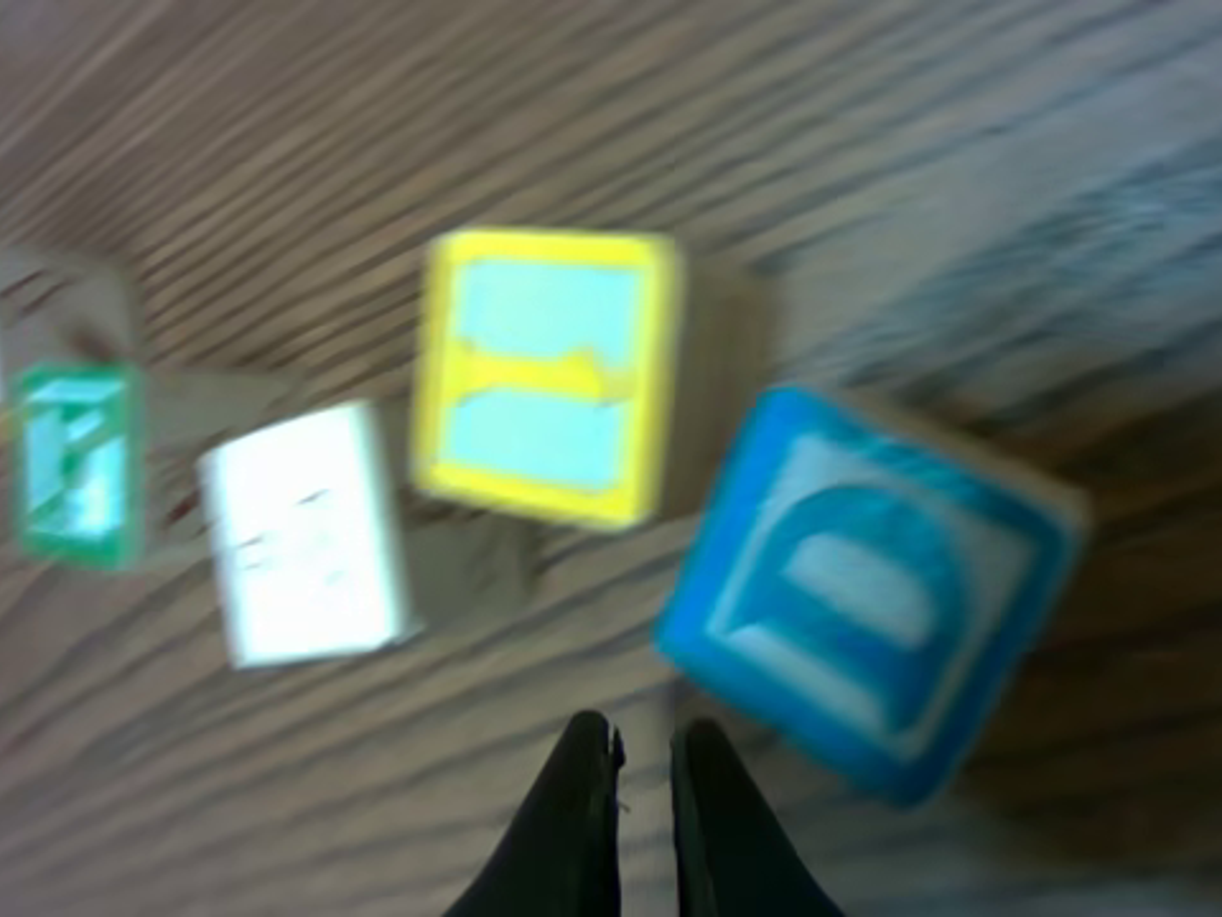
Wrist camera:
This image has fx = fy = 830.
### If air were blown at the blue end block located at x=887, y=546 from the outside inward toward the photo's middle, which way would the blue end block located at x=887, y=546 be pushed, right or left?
Left.

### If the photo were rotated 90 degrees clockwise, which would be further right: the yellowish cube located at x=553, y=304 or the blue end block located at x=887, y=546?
The yellowish cube.

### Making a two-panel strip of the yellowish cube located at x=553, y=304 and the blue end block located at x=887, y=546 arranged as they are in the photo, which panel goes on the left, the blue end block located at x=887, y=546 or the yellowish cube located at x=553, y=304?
The yellowish cube.

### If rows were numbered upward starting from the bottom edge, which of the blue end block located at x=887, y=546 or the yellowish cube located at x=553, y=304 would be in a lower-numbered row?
The blue end block.

